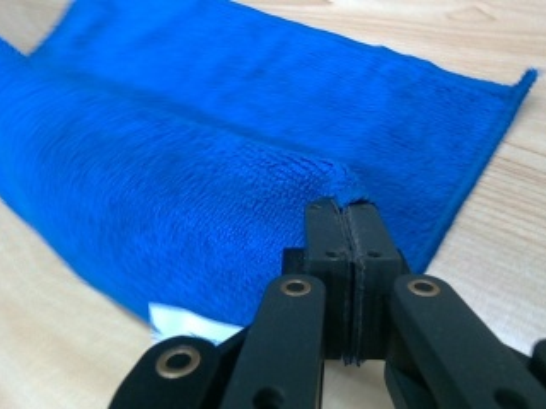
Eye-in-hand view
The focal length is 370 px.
Query: From this vantage point, how far off is the blue cloth at (198, 154)?
Result: about 158 millimetres
Query: More than 100 millimetres between the camera and point (372, 96)?
Result: yep
Query: Checking: how far is point (511, 24) from my camera right now?
Result: about 155 millimetres
Query: How far off is the white label at (180, 324) from whoever took this picture?
Result: about 121 millimetres
Query: What's the depth of point (241, 125) in this frame?
Result: about 170 millimetres
